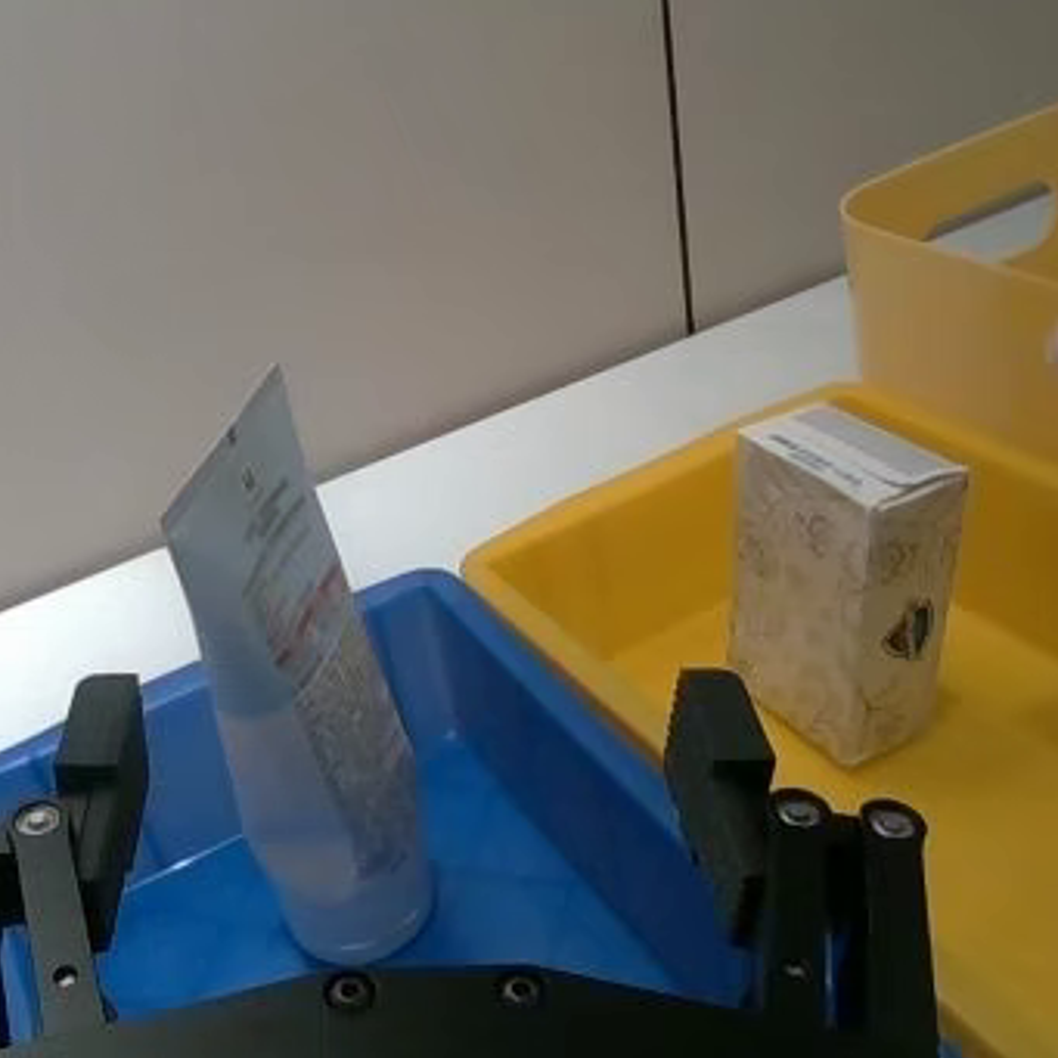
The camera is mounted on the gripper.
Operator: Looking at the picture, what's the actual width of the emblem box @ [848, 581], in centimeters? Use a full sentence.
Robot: The width of the emblem box @ [848, 581] is 6.4 cm.
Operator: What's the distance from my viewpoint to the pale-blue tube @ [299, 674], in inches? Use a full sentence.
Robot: The distance from the camera to the pale-blue tube @ [299, 674] is 10.5 in.
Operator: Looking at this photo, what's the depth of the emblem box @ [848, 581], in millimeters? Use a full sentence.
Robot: The emblem box @ [848, 581] appears at a camera distance of 344 mm.
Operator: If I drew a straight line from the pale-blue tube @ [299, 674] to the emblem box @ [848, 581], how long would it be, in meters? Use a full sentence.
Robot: The real-world distance between the pale-blue tube @ [299, 674] and the emblem box @ [848, 581] is approximately 0.171 m.
